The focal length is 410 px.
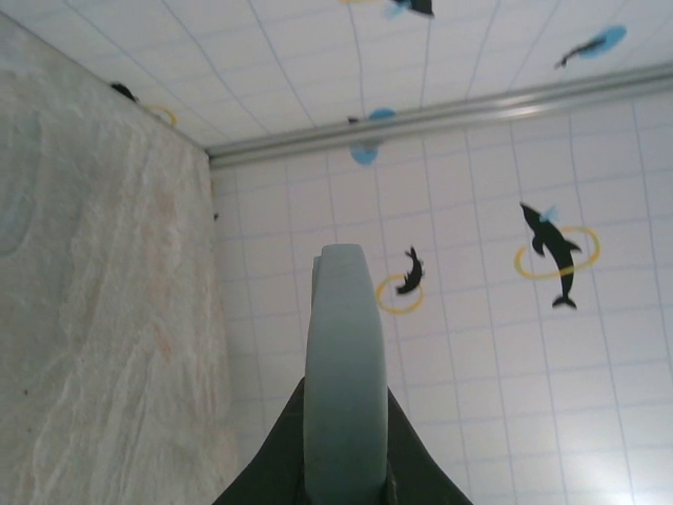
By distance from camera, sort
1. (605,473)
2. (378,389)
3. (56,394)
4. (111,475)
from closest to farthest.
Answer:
(378,389) < (56,394) < (111,475) < (605,473)

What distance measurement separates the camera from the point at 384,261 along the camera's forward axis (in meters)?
0.721

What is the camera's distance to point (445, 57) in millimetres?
540

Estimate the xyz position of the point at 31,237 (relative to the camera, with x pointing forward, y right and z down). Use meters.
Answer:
(0.339, -0.253, -0.014)

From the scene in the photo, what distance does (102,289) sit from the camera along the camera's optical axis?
413 mm

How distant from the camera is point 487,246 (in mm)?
696

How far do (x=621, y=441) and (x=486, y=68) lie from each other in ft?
2.024

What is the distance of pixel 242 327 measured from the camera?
75.2 centimetres

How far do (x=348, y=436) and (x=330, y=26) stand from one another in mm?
474

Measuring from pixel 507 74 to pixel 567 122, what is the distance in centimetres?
16.2

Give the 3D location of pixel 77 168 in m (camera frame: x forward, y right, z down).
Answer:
(0.401, -0.253, -0.084)

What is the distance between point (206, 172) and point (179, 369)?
0.331 meters

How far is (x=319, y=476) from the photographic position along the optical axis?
2.48 inches

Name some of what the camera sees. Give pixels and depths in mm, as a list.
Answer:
- phone case [344, 347]: 71 mm

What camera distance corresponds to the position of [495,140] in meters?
0.700

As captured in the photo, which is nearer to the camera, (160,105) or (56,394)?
(56,394)

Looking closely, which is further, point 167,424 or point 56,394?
point 167,424

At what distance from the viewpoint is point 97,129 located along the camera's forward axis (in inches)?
17.16
